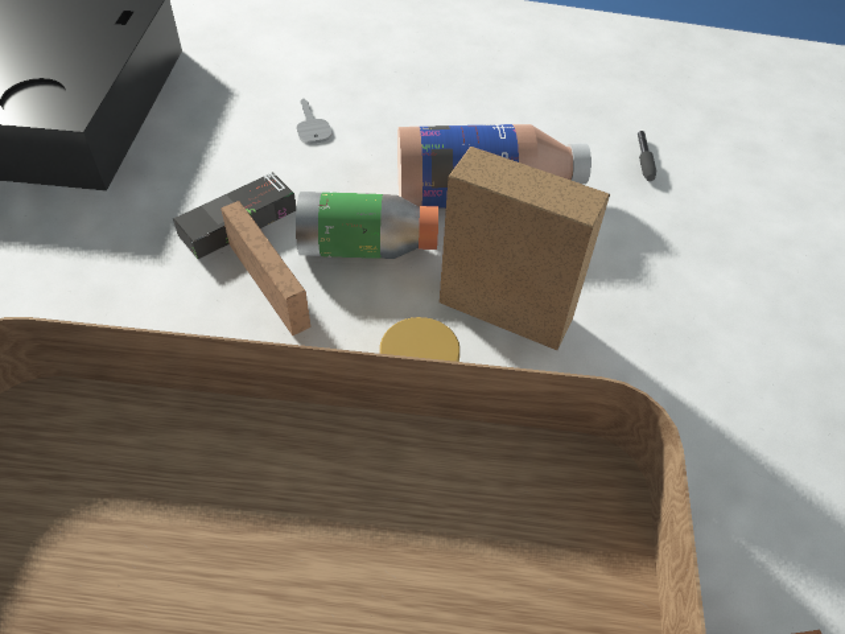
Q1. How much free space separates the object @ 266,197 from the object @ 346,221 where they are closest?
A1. 1.6 cm.

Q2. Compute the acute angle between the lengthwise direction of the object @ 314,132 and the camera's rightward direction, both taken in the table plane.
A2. 73 deg.

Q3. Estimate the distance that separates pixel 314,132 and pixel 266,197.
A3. 10.0 cm.

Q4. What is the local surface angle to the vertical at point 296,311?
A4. 0 deg.

